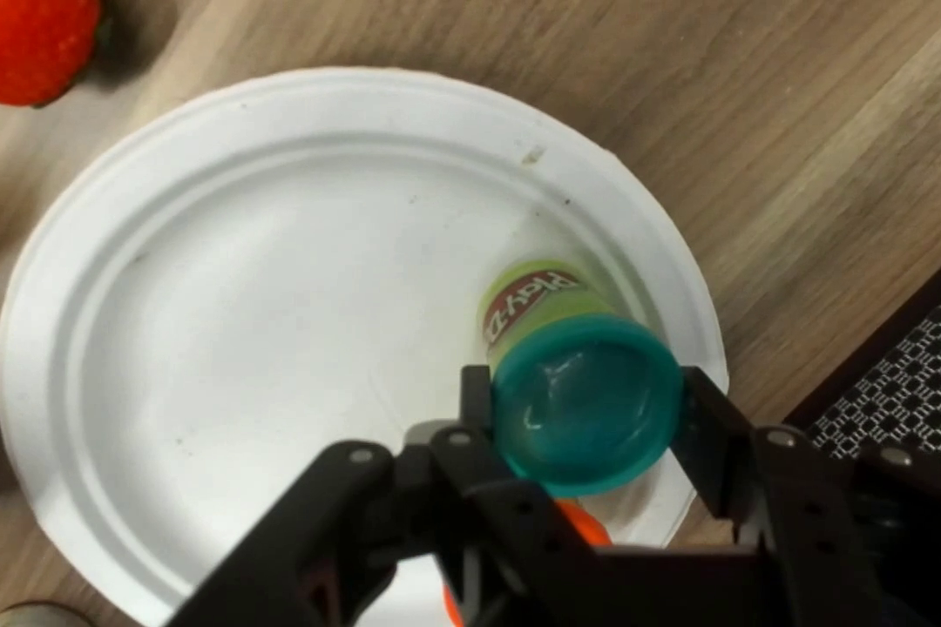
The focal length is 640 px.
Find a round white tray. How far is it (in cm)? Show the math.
Position in the image: (273, 304)
Edge pixels: (3, 434), (631, 174)
Span in the image = √((631 − 3)² + (434 − 174)²) = 680 px
Actual span ≈ 19.3 cm
Depth = focal length × actual span ÷ span in the image = 640 × 19.3 ÷ 680 = 18.2 cm
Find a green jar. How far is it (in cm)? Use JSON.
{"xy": [546, 300], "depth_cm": 16.7}
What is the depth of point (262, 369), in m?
0.203
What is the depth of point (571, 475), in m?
0.161
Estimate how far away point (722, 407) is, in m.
0.141
